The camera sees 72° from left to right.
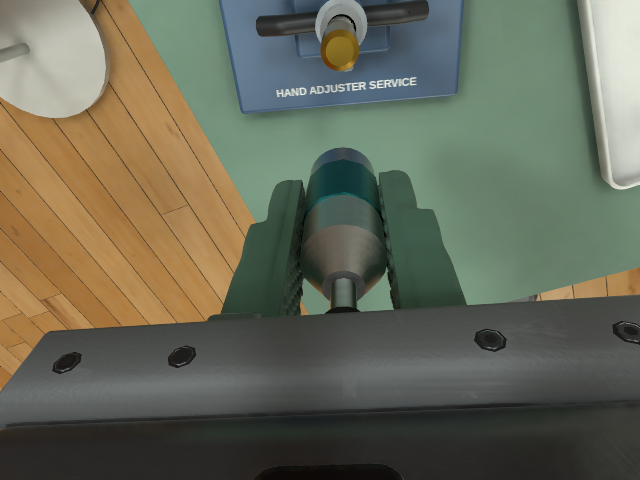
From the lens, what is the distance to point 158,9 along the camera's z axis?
270 mm

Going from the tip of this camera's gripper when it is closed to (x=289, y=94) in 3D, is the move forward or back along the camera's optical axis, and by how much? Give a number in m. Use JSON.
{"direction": "forward", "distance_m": 0.116}

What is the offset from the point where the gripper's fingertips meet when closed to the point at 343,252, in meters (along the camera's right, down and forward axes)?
(-0.002, 0.018, -0.044)

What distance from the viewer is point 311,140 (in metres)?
0.313

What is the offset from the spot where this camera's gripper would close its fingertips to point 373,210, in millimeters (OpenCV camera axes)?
(8, 6, -25)

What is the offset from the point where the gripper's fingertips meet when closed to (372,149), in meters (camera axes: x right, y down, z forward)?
(0.029, -0.050, 0.152)

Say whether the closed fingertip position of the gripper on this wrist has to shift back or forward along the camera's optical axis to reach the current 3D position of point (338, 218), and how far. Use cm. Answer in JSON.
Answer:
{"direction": "back", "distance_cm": 3.7}

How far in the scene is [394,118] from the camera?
0.989ft

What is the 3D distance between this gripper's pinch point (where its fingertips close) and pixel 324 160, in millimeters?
17

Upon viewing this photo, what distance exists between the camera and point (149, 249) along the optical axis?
1.365 metres

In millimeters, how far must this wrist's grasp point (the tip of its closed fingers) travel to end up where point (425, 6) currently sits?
123

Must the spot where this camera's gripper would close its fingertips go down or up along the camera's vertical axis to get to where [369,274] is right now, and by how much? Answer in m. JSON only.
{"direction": "down", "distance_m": 0.024}

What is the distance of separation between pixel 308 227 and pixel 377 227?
0.068ft

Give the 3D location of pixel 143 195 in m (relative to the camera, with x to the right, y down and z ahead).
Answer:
(-0.506, -0.127, 1.259)

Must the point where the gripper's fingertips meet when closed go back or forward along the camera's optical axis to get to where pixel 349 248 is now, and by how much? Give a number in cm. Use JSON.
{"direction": "back", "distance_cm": 4.3}

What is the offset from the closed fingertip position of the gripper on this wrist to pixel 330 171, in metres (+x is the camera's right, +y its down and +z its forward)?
(-0.005, -0.009, -0.010)

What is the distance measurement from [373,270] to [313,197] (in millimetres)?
36

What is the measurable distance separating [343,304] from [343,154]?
74 millimetres

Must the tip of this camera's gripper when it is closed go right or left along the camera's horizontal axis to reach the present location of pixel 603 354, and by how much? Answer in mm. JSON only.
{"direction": "right", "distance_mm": 33}

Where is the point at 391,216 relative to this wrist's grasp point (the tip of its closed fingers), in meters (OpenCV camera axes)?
(0.013, 0.008, -0.034)
